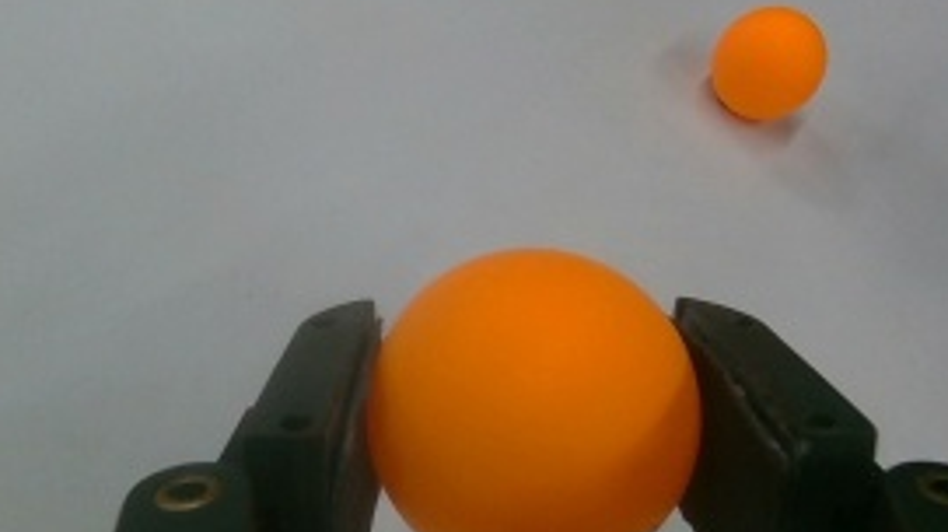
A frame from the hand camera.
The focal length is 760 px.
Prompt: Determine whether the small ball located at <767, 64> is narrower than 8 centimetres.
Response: Yes.

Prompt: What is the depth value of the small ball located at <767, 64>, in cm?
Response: 26.4

